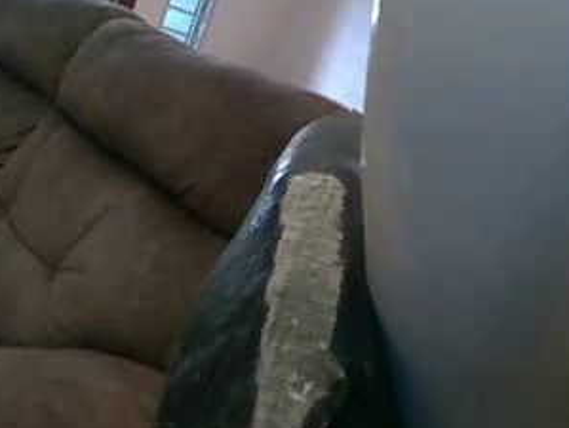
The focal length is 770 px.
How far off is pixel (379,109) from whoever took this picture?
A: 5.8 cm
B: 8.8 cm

A

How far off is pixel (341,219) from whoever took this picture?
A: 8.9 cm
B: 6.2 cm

B

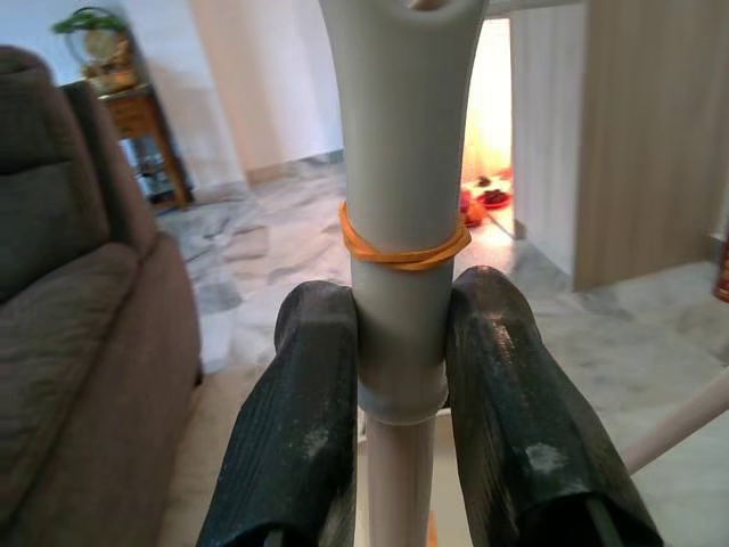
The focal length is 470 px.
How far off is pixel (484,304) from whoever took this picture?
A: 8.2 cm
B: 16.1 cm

A

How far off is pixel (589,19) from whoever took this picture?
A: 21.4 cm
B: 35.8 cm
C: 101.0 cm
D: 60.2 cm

C

